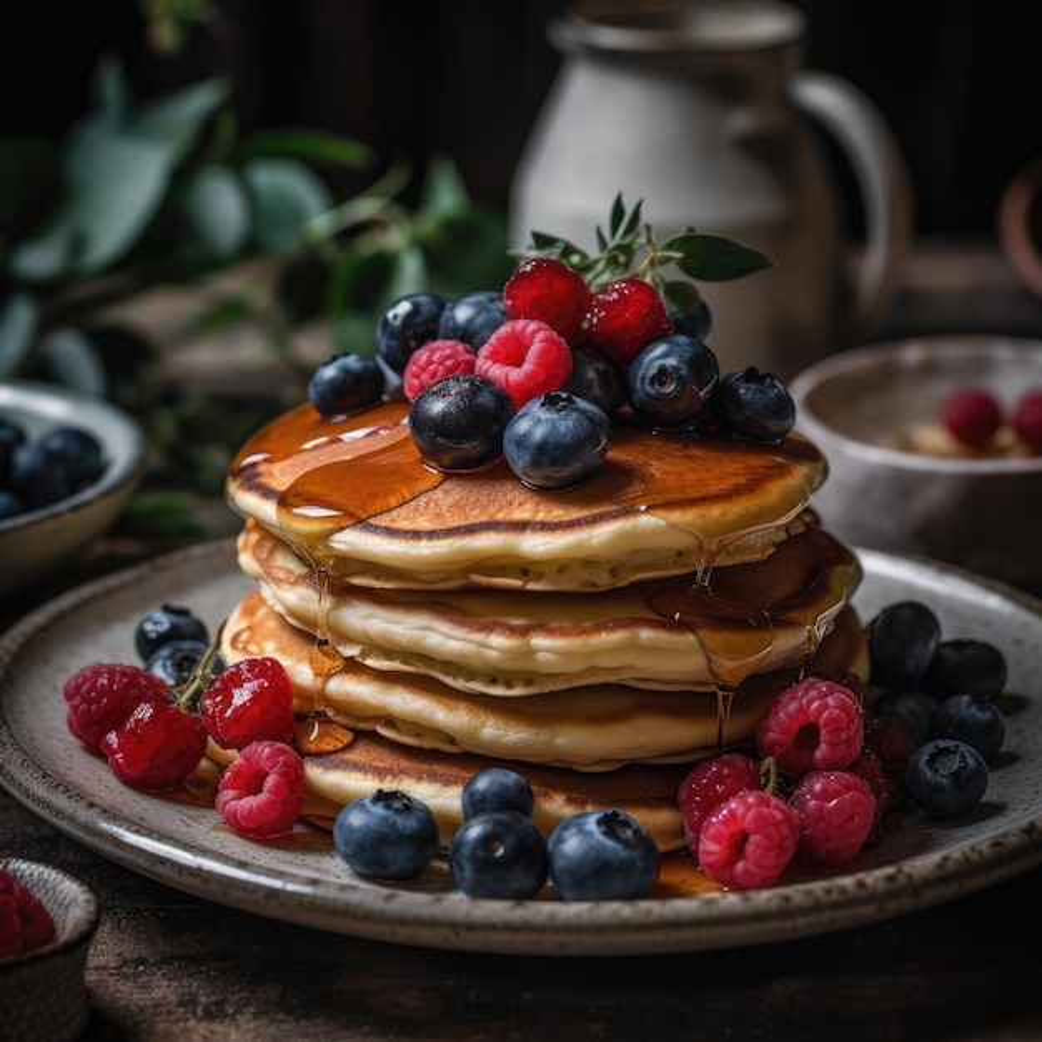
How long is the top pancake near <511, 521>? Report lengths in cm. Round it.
I'd put the top pancake near <511, 521> at 9 centimeters.

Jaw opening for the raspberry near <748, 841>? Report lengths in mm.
I'd say 17 millimeters.

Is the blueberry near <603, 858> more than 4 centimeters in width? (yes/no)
No.

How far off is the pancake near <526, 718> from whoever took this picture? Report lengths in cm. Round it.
Estimated at 41 centimeters.

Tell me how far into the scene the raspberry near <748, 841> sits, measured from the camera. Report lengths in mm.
Approximately 384 millimeters.

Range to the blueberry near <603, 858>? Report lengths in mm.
The camera is 378 millimeters from the blueberry near <603, 858>.

